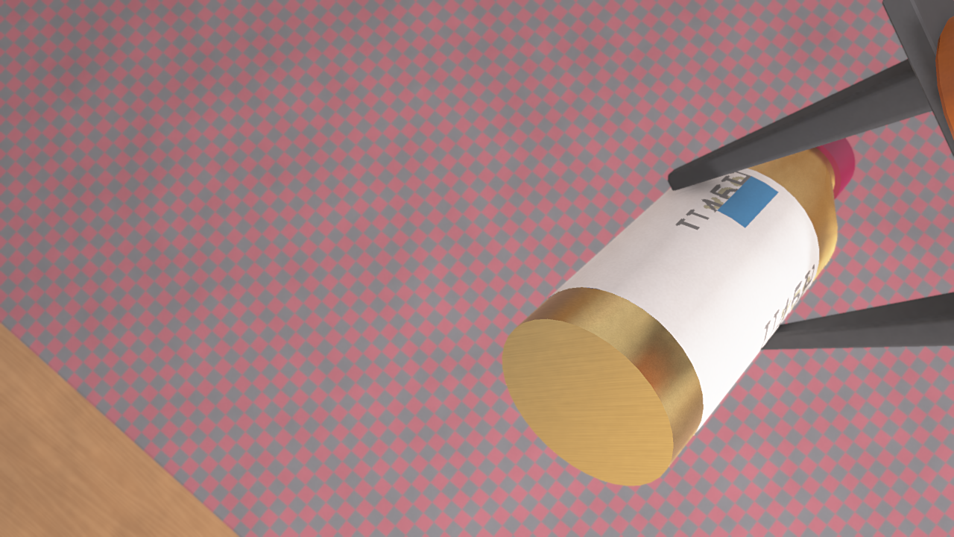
Query: Depth ordering question: the point at (821, 105) in front of the point at (584, 257) relative to the camera?
Result: yes
Query: When you look at this picture and think about how far things are from the camera, which would you say is nearer, the point at (705, 300) or the point at (717, 470)?
Result: the point at (705, 300)
Query: How much more depth does the point at (229, 261) have than the bottle at (674, 314)?
Result: 38.0 cm
Query: Estimate how far from the lens the point at (861, 349) is.
Result: 56.9 cm
